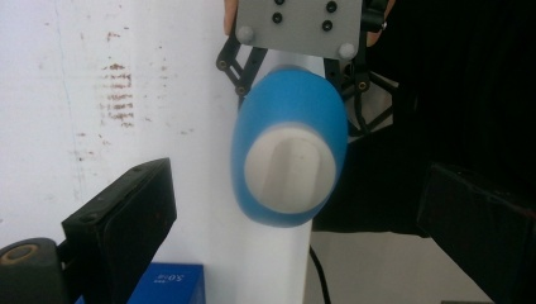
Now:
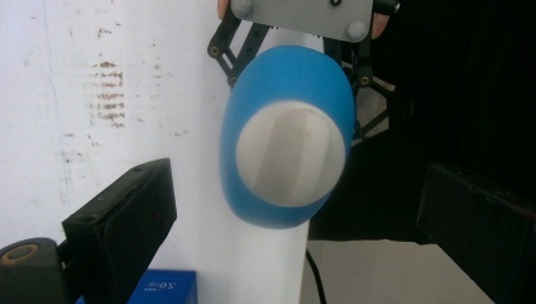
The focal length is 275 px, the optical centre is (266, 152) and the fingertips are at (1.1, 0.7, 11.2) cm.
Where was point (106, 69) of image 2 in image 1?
[115, 71]
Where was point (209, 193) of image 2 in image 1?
[215, 190]
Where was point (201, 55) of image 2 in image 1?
[206, 56]
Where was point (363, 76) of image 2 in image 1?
[361, 81]
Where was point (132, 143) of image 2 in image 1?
[140, 142]
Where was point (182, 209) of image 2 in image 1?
[189, 206]
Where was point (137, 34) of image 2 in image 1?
[144, 37]
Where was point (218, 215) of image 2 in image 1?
[225, 212]
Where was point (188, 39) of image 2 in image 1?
[193, 41]
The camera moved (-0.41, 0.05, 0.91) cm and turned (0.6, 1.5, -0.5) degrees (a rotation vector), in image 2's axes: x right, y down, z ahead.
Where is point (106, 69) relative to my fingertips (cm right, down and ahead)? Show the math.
In image 1: (115, 71)
Lens distortion: small
Corrected for the turn = (115, 71) rotated by (-0.6, -1.5, 0.5) degrees = (107, 72)
Parallax in y = 72 - 69 = 3 px, too small to triangulate
Estimated depth ~ 28.8 cm
Right of the camera ~ -17.0 cm
Down from the camera ~ -8.8 cm
From the fingertips = (right, down, depth) - fingertips = (-17.0, -8.8, 28.8) - (1.1, 0.7, 11.2) = (-18.1, -9.5, 17.6) cm
Between the fingers? no
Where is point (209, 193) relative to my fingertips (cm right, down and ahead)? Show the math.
In image 1: (215, 190)
Lens distortion: small
Corrected for the turn = (215, 190) rotated by (-0.6, -1.5, 0.5) degrees = (207, 193)
Parallax in x = 207 - 209 = -2 px, too small to triangulate
Estimated depth ~ 32.7 cm
Right of the camera = (x - centre x) * depth / focal length = (209 - 266) * 32.7 / 275 = -6.8 cm
Down from the camera = (y - centre y) * depth / focal length = (193 - 152) * 32.7 / 275 = 4.9 cm
From the fingertips = (right, down, depth) - fingertips = (-6.8, 4.9, 32.7) - (1.1, 0.7, 11.2) = (-7.9, 4.2, 21.5) cm
Between the fingers? no
